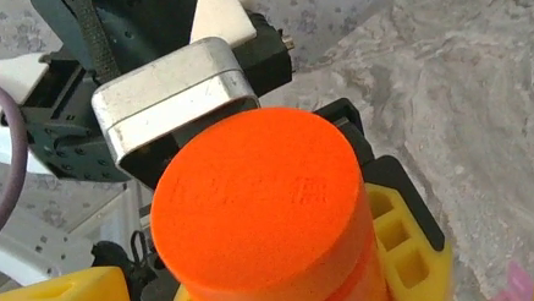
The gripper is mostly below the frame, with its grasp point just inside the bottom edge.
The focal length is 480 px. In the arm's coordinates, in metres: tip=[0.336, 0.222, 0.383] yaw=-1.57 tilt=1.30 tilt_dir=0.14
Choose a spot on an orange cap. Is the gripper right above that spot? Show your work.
Orange cap: pixel (260, 215)
Going straight down, the gripper lands at: (332, 286)
Gap right in the image: about -0.012 m
Gap up in the image: about 0.015 m
Image right, in the arm's axes = (cos(yaw), sin(yaw)) = (cos(-1.57), sin(-1.57)) = (0.001, -1.000)
Image up, in the arm's axes = (-sin(yaw), cos(yaw)) = (1.000, 0.001)
Move = gap right * image right + gap up * image up = -0.012 * (0.001, -1.000) + 0.015 * (1.000, 0.001) = (0.015, 0.012) m
Target = tip + move = (0.336, 0.222) + (0.015, 0.012) = (0.351, 0.234) m
Distance to move = sqrt(0.015^2 + 0.012^2) = 0.019 m
Lined up (within 0.02 m)? 0.019 < 0.02, so yes
